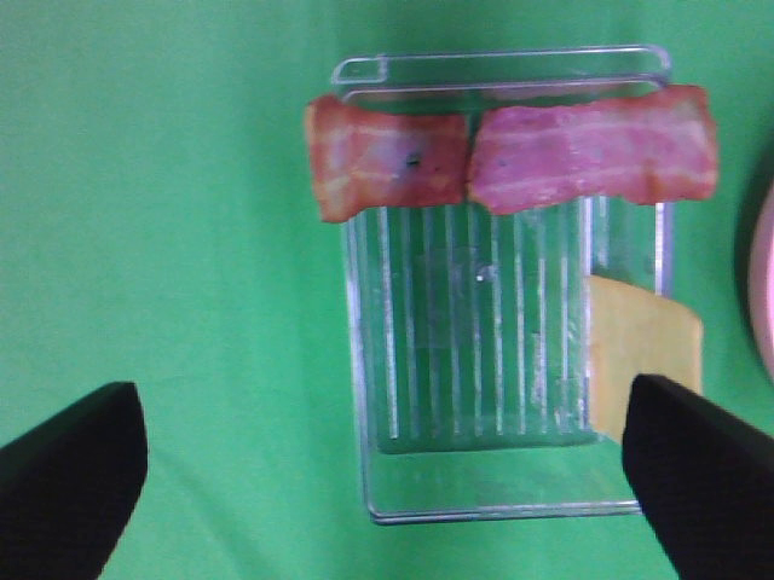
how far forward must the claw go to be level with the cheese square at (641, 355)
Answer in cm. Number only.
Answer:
12.7
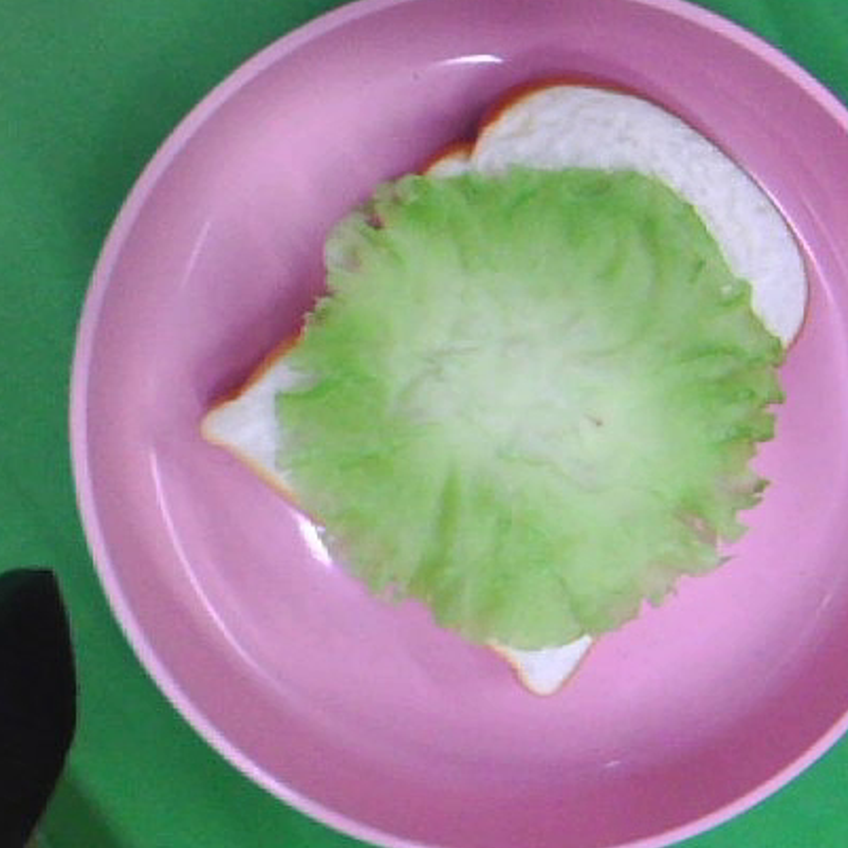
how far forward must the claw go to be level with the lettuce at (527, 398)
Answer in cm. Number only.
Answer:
12.4
